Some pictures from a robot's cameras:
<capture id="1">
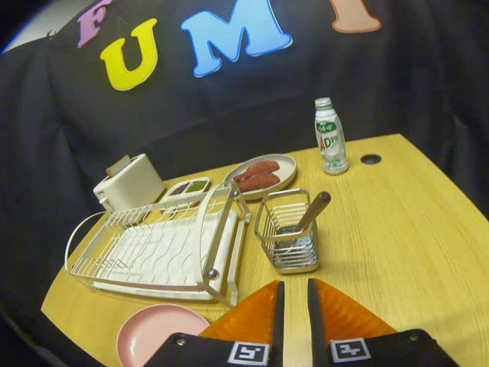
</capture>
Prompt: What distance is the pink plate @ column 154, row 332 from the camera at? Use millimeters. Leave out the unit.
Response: 252

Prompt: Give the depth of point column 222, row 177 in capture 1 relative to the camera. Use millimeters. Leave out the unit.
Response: 716

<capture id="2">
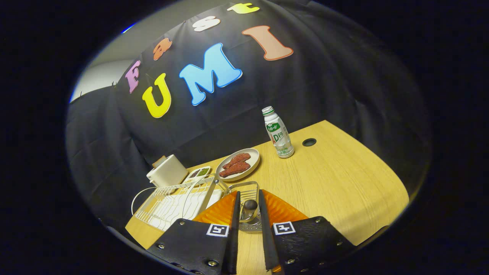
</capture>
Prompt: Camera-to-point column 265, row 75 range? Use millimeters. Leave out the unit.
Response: 487

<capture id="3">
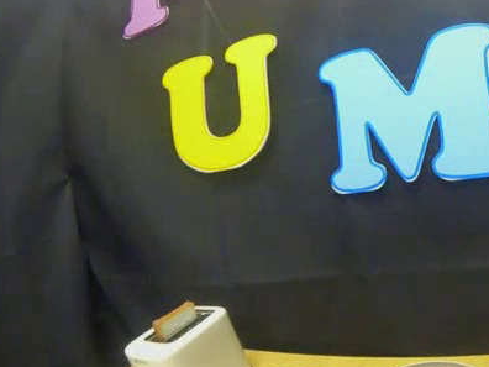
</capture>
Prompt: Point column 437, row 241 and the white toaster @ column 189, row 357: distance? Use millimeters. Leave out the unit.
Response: 488

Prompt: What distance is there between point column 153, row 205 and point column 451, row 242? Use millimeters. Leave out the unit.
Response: 689

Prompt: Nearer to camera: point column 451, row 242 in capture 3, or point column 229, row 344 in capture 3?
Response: point column 451, row 242 in capture 3

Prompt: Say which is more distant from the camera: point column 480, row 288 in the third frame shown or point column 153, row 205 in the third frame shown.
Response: point column 153, row 205 in the third frame shown

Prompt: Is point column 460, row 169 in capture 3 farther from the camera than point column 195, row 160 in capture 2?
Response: no

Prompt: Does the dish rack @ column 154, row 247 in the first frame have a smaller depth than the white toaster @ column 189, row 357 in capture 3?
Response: yes

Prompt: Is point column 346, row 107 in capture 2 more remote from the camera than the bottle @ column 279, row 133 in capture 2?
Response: yes

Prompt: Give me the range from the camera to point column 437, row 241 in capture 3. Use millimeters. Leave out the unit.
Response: 619

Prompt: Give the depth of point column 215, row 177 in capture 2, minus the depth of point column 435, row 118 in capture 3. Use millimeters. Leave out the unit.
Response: -281

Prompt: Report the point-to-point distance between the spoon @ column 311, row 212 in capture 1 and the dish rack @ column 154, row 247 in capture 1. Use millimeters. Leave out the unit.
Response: 402

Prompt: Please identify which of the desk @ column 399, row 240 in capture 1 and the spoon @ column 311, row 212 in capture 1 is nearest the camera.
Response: spoon

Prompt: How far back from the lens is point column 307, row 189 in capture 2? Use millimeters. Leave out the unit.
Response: 239

